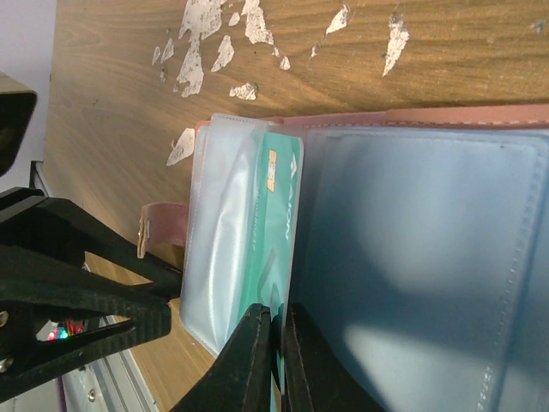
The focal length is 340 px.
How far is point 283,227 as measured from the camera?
0.313ft

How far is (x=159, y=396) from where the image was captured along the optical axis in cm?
20.1

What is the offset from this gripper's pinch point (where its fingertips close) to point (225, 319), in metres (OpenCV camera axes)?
(-0.020, 0.010, 0.031)

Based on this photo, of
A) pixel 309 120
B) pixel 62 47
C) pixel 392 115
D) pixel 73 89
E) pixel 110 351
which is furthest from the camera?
pixel 62 47

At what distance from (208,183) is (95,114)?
232 millimetres

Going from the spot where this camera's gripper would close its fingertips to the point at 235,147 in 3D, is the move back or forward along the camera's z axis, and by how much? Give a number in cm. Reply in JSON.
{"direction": "forward", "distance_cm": 2.8}

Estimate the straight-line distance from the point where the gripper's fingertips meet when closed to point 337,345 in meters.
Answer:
0.019

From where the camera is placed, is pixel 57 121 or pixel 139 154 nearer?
pixel 139 154

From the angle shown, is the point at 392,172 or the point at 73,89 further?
the point at 73,89

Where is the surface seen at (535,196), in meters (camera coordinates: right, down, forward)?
(0.052, -0.002, 0.066)

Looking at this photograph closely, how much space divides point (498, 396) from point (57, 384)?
0.438 m

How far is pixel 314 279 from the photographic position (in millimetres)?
105

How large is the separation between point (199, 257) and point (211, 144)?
0.153ft

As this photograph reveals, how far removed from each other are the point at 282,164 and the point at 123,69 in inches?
8.45

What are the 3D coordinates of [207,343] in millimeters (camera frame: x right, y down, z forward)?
(-28, 56, 136)

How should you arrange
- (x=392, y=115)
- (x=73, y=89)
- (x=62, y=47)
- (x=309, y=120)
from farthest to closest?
(x=62, y=47), (x=73, y=89), (x=309, y=120), (x=392, y=115)

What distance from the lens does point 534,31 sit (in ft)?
0.230

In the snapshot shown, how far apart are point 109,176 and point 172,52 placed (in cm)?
12.9

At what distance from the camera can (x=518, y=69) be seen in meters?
0.072

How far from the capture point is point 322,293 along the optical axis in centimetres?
10.3

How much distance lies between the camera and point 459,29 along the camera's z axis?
81 millimetres

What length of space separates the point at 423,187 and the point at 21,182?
26.46 inches

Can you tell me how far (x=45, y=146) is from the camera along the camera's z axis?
49.7 centimetres

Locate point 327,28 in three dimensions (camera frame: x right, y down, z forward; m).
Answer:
(0.017, -0.059, 0.110)

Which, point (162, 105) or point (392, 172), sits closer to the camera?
point (392, 172)

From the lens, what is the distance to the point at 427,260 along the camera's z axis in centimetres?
8.1

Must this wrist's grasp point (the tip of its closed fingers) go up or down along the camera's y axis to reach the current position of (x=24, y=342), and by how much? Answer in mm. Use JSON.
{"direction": "down", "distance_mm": 24}
